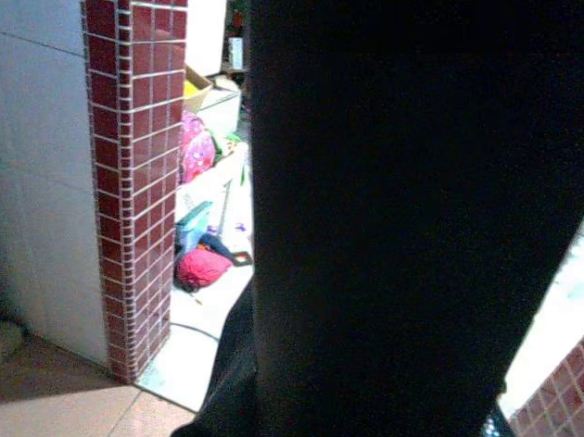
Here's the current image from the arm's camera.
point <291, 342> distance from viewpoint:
0.069 meters
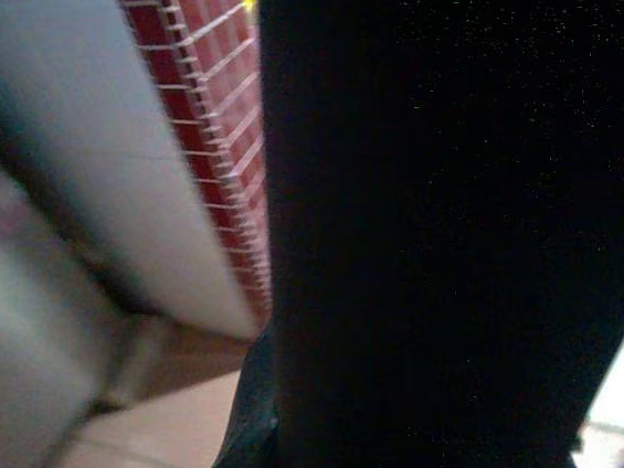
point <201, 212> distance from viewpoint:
0.705 meters
